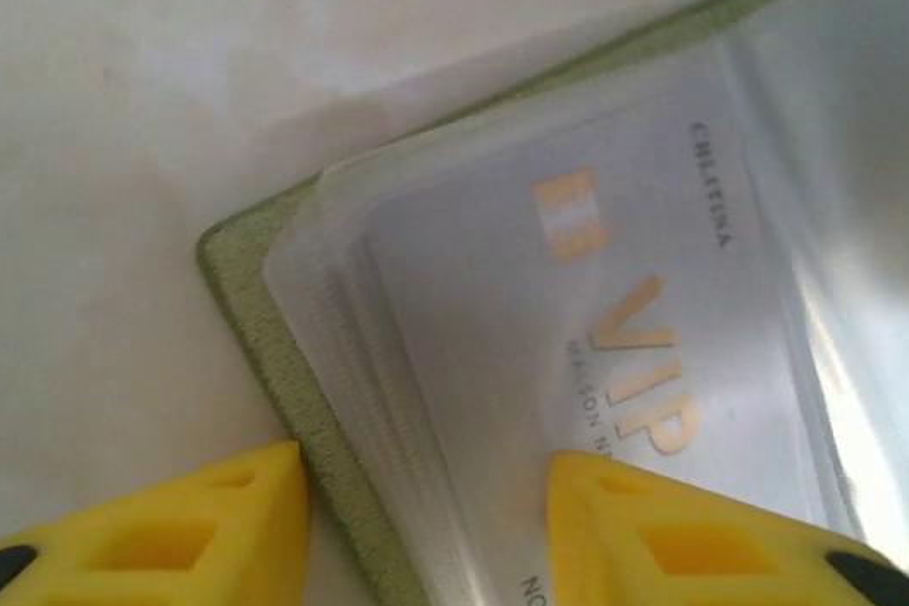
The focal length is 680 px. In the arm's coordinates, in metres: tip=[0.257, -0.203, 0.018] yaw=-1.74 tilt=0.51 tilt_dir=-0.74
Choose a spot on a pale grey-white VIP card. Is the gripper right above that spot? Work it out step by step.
Pale grey-white VIP card: at (581, 290)
Going straight down, the gripper lands at: (424, 477)
Offset right in the picture ≈ 0.022 m
Offset up in the picture ≈ 0.026 m
Picture right, in the arm's axes = (cos(yaw), sin(yaw)) = (cos(-1.74), sin(-1.74)) = (-0.168, -0.986)
Picture up, in the arm's axes = (-sin(yaw), cos(yaw)) = (0.986, -0.168)
Move = offset right × picture right + offset up × picture up = 0.022 × (-0.168, -0.986) + 0.026 × (0.986, -0.168) = (0.022, -0.026) m
Goal = tip + move = (0.257, -0.203) + (0.022, -0.026) = (0.279, -0.229) m
Length of the move = √(0.022² + (-0.026)²) = 0.034 m
Lined up (within 0.02 m)? 0.034 ≥ 0.02, so no
